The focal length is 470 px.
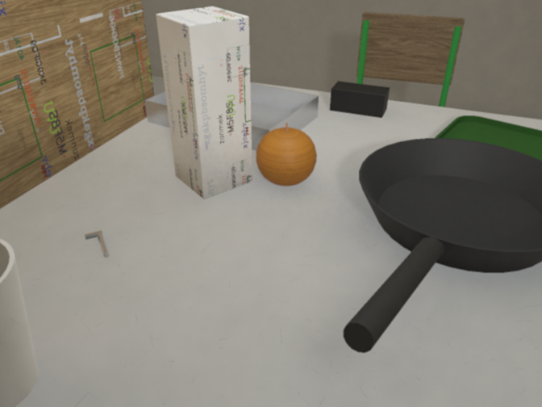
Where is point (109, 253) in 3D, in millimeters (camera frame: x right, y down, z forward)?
(-168, 51, 486)

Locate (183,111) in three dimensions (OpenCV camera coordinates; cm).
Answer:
(-10.0, -10.6, 53.8)

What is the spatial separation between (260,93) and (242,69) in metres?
0.307

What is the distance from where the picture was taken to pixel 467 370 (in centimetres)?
36.6

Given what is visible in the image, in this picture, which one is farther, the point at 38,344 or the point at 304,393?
the point at 38,344

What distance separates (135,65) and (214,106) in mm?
542

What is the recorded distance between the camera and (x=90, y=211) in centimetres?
55.1

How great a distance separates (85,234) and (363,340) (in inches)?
13.02

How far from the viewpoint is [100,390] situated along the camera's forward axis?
13.76 inches

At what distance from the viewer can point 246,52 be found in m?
0.520

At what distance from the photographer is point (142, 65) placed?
1006mm

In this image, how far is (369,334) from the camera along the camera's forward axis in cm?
30.3

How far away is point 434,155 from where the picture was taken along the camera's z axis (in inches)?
24.32

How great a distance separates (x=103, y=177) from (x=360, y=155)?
1.165 feet

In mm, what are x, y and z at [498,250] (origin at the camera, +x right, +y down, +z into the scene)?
(202, 42, 419)

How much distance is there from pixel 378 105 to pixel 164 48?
395 mm

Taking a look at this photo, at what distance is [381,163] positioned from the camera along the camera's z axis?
58.7 cm

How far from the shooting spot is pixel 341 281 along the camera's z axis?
0.451 meters

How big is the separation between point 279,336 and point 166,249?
0.165m
